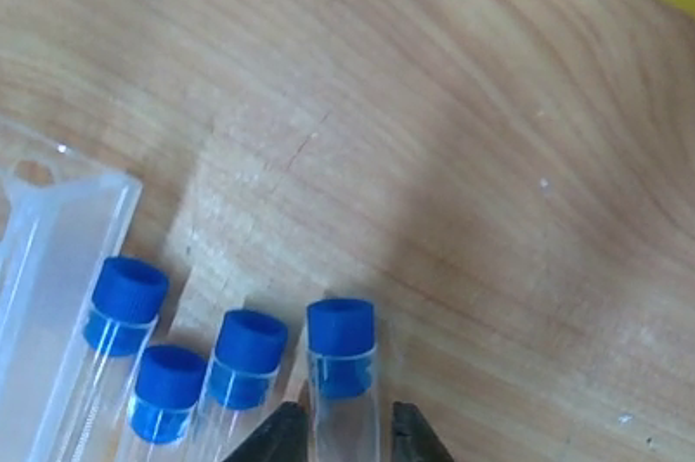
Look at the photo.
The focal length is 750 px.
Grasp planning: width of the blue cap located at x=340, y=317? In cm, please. 1.2 cm
